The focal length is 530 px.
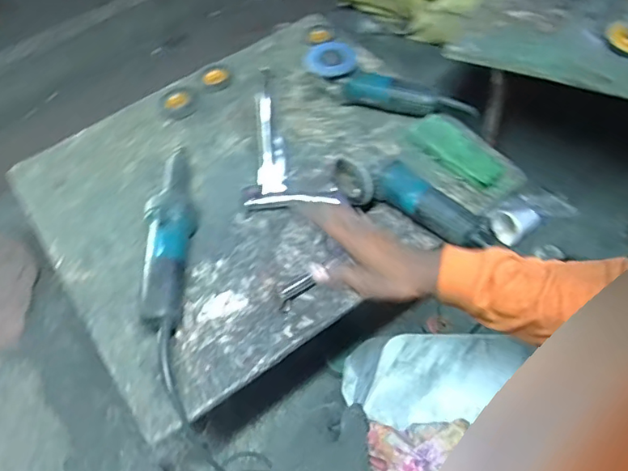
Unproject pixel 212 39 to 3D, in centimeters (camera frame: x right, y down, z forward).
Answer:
(-39.7, -76.7, 205.7)

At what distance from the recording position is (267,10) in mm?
1993

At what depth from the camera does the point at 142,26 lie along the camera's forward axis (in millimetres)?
1991

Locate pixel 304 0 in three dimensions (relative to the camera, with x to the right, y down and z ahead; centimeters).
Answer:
(-3.4, -86.1, 192.7)

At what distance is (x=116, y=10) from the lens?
6.712ft

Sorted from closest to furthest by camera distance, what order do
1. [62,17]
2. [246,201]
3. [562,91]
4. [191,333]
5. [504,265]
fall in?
1. [504,265]
2. [191,333]
3. [246,201]
4. [562,91]
5. [62,17]

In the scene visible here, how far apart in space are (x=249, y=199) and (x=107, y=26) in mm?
1417

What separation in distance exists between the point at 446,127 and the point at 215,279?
0.508 m

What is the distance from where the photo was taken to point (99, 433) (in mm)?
1173

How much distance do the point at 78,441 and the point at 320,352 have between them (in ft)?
1.831

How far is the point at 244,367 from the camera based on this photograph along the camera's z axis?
784mm

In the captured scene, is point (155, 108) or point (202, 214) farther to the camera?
point (155, 108)

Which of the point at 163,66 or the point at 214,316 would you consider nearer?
the point at 214,316

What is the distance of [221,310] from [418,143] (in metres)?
0.469

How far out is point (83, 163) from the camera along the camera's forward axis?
1042 mm

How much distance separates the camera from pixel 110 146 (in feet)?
3.506

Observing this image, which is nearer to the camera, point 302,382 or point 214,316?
point 214,316

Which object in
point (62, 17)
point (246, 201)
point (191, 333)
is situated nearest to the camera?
point (191, 333)

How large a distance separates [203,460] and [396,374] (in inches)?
23.61

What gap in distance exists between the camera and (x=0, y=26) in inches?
72.23

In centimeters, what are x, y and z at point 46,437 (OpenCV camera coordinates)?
(-56.2, 42.4, 110.6)

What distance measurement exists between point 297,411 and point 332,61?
0.726 meters

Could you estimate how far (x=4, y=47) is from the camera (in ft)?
6.106
